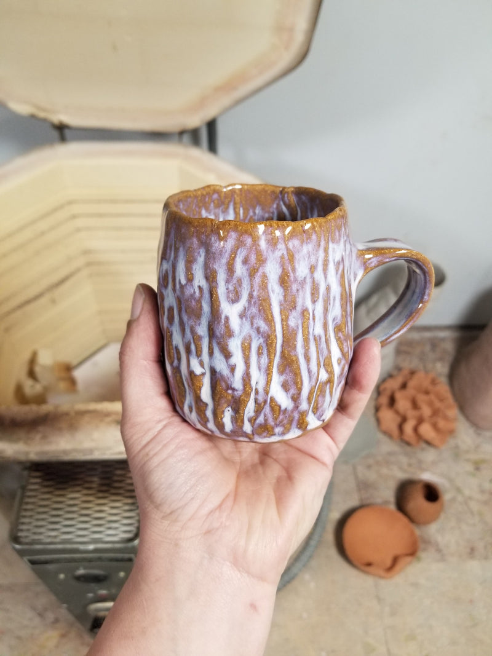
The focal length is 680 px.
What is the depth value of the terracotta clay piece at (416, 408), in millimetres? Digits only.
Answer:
721
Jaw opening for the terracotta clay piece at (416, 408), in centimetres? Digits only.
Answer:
9.1
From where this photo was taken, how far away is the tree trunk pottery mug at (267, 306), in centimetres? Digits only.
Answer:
33.9
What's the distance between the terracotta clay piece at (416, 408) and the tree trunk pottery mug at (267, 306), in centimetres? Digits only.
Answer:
43.0
